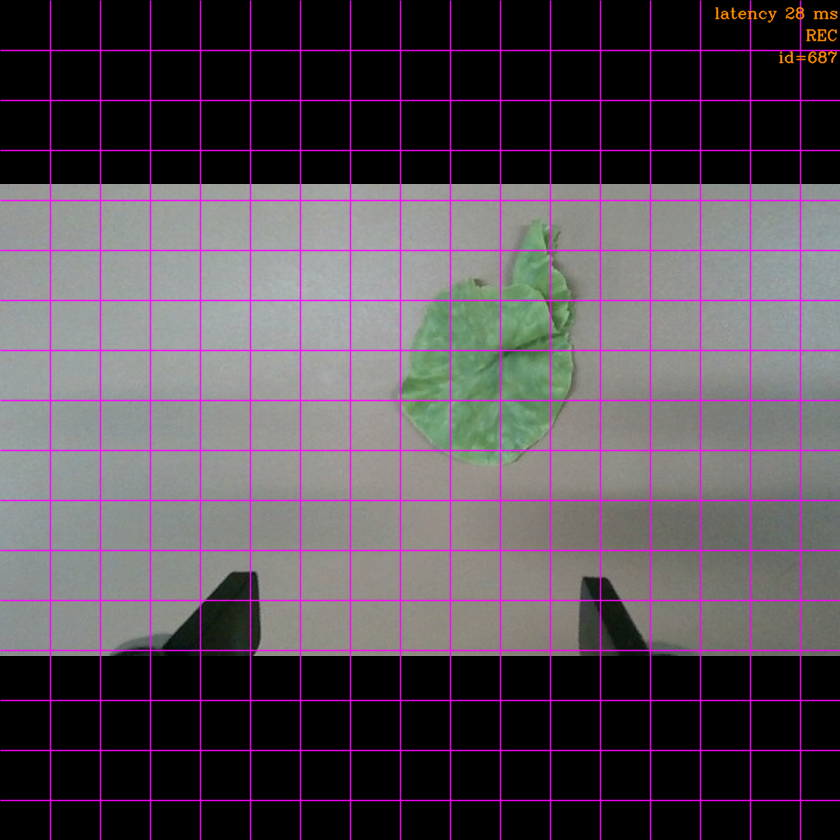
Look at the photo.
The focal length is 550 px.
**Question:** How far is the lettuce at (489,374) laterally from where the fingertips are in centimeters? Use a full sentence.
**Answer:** The left/right gap between the gripper fingers and the lettuce at (489,374) measures 3.1 cm right.

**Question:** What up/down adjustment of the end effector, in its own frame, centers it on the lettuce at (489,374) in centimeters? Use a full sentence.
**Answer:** Relative to where the jaws point in the wrist view, the lettuce at (489,374) is 6.0 cm up.

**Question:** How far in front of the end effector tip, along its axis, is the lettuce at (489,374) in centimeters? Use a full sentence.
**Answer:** The forward offset of the lettuce at (489,374) from the gripper's fingertips along the gripper's axis is 18.5 cm.

